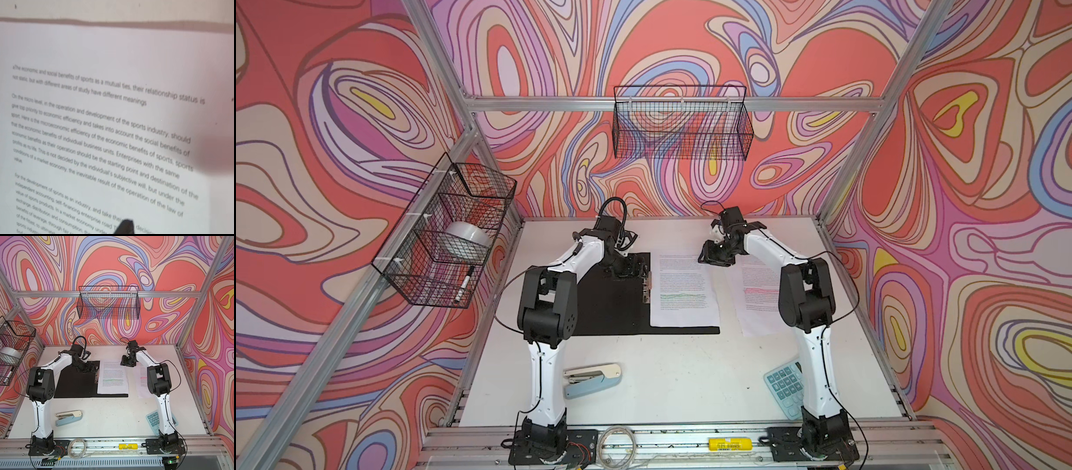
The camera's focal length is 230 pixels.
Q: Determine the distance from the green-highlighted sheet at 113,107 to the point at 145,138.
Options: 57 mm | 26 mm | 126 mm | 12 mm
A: 26 mm
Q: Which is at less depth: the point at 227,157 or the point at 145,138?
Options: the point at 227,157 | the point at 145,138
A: the point at 227,157
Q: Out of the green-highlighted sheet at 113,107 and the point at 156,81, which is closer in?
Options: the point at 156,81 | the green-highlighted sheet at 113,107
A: the point at 156,81
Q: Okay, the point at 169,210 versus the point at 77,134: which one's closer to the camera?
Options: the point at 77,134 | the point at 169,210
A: the point at 169,210
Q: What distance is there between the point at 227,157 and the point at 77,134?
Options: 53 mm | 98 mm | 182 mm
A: 98 mm
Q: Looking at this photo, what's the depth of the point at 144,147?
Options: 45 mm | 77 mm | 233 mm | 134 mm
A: 134 mm
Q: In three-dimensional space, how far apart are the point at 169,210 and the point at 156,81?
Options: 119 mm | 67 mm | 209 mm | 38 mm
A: 67 mm
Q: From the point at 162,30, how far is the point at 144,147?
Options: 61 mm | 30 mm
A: 61 mm
